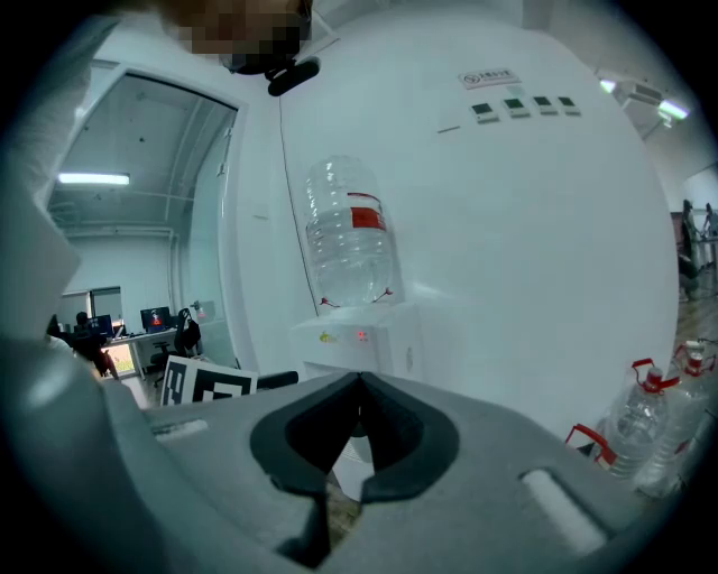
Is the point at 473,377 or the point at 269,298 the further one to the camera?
the point at 269,298

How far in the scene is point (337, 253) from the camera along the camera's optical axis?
1.416 feet

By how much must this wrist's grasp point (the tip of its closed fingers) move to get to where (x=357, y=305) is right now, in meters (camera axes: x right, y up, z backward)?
(0.000, 0.000, -0.370)

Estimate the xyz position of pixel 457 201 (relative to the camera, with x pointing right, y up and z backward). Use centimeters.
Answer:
(32.7, 28.7, -48.7)

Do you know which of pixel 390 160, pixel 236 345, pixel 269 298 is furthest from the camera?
pixel 269 298

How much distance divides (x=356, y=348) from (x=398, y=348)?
0.096m

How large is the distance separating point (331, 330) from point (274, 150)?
1301mm

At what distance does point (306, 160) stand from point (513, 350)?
1.252 metres

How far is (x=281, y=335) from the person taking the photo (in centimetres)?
90.6

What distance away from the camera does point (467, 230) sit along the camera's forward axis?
0.483 m

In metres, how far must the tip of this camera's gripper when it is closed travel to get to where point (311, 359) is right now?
0.382

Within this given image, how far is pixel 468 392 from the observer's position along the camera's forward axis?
49.2 centimetres

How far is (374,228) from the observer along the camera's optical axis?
0.443 meters

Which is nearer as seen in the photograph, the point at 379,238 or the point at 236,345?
the point at 379,238

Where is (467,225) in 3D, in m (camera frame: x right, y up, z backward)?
(0.350, 0.199, -0.481)

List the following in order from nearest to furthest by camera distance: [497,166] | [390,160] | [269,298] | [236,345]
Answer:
[497,166], [390,160], [236,345], [269,298]

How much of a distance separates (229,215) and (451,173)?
3.476 feet

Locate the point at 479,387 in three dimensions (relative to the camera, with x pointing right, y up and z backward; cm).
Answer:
(42.4, -35.6, -47.4)

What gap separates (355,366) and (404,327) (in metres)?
0.157

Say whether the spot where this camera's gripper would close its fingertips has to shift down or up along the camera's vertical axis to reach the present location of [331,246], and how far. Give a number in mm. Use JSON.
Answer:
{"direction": "up", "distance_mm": 160}

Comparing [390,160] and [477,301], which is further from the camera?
[390,160]

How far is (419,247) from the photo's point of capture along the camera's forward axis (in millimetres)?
563

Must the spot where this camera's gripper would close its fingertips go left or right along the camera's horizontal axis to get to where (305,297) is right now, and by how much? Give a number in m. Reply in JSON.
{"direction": "left", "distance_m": 0.261}

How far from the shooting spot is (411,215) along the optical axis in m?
0.567

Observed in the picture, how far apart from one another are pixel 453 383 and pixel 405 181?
0.768 metres

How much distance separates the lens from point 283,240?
0.886 m

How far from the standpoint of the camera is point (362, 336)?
35.0 cm
